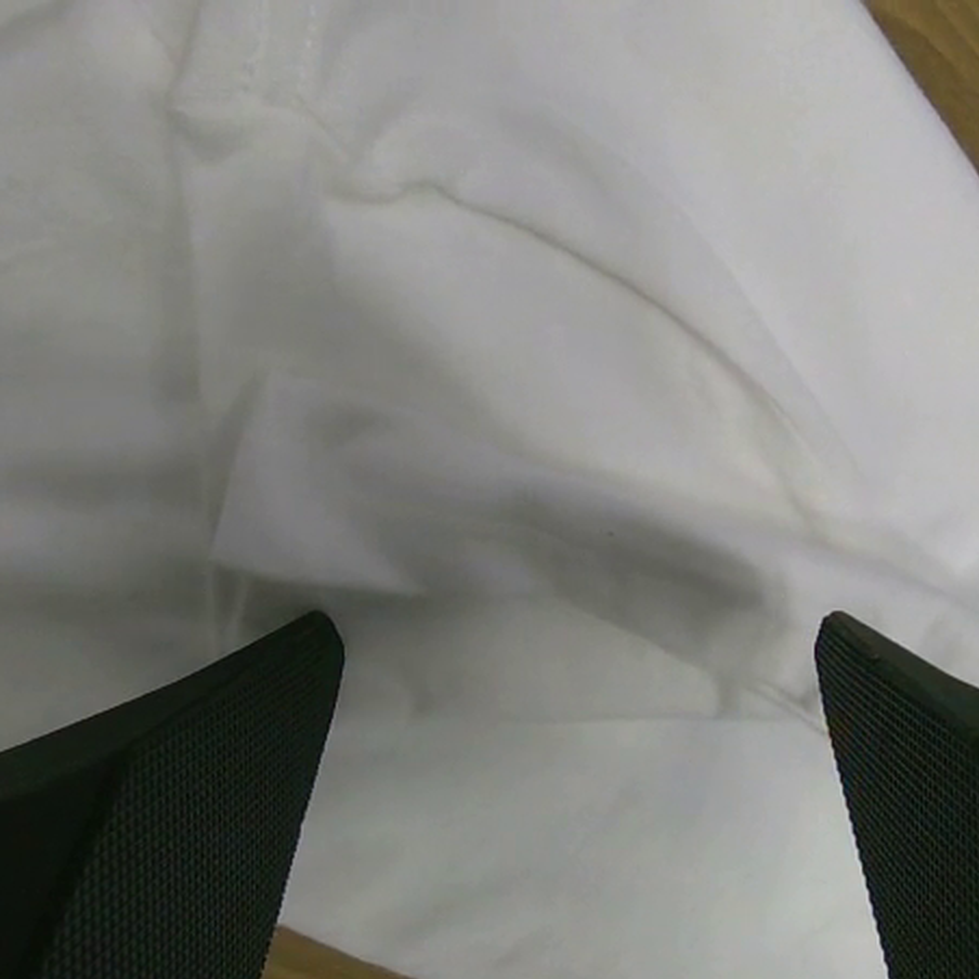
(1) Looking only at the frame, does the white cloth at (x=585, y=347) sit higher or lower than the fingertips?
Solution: higher
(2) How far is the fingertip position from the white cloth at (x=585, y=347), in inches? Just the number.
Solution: 2.0
